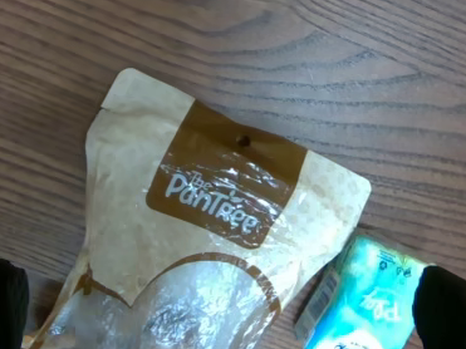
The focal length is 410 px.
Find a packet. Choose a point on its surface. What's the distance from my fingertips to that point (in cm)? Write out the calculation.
Where the fingertips would meet: pixel (213, 284), depth ≈ 9.5 cm
Packet: pixel (354, 327), depth ≈ 22.3 cm
Forward = object depth - fingertip depth = 22.3 - 9.5 = 12.8 cm
Right of the fingertips ≈ 7.7 cm
Down from the fingertips ≈ 6.9 cm
Straight-line distance = √(forward² + right² + down²) = √(12.8² + 7.7² + 6.9²) = 16.5 cm
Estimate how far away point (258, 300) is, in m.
0.228
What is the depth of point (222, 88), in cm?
23.2
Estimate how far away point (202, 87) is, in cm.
23.2
